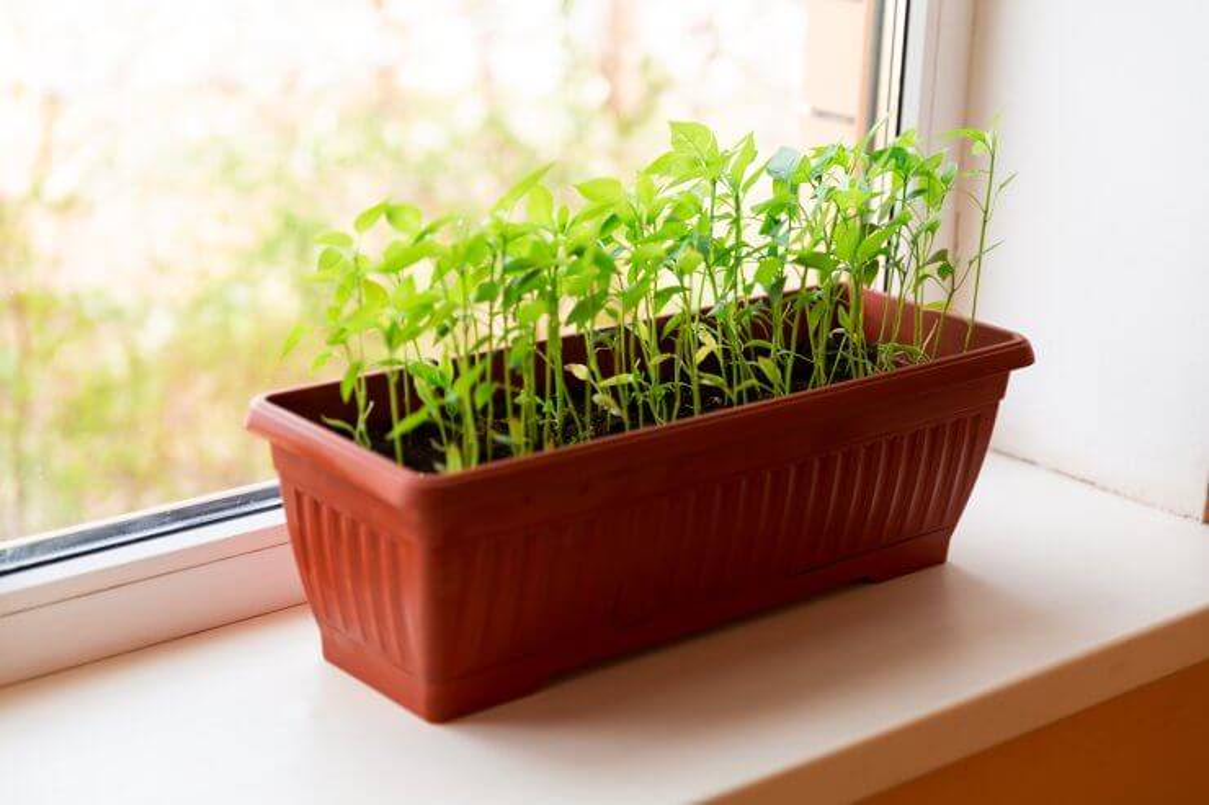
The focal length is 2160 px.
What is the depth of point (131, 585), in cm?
111.8
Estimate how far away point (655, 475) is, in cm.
104.7
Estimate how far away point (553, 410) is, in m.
1.100
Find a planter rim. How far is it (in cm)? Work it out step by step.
Position in the image: (415, 480)
Edges: (252, 428), (1030, 363)
Size in the image = √((1030 − 252)² + (428 − 363)²) = 781 px
Physical size ≈ 37.6 cm
Depth = focal length × physical size / size in the image = 2160 × 37.6 / 781 = 104.0 cm
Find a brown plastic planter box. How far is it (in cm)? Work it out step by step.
Position in the image: (628, 521)
Edges: (307, 593), (987, 443)
Size in the image = √((987 − 307)² + (593 − 443)²) = 696 px
Physical size ≈ 34.3 cm
Depth = focal length × physical size / size in the image = 2160 × 34.3 / 696 = 106.4 cm
